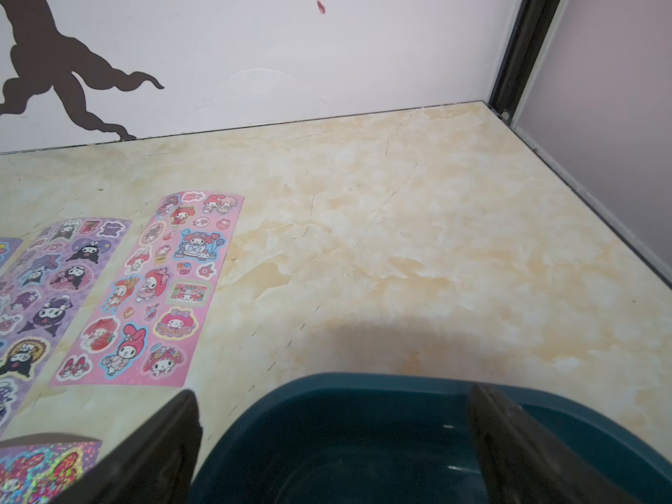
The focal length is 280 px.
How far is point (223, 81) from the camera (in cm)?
38.4
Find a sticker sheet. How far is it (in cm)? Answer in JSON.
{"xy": [137, 342], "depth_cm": 19.2}
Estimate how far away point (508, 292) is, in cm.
20.2
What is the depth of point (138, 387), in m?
0.17
